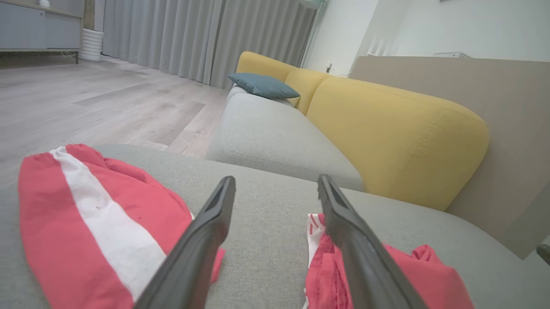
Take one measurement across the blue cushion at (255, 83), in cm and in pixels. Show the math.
Physical size ≈ 64.7 cm
Opposite edges: (228, 75), (299, 96)
Apparent size = √((299 - 228)² + (96 - 75)²) = 74 px
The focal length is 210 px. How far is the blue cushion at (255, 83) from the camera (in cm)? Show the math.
Depth = focal length × physical size / apparent size = 210 × 64.7 / 74 = 183.6 cm
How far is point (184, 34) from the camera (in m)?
3.202
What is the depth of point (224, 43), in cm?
336.1
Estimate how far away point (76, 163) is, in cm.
25.2
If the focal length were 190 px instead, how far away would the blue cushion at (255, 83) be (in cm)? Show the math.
Depth = focal length × physical size / apparent size = 190 × 64.7 / 74 = 166.1 cm
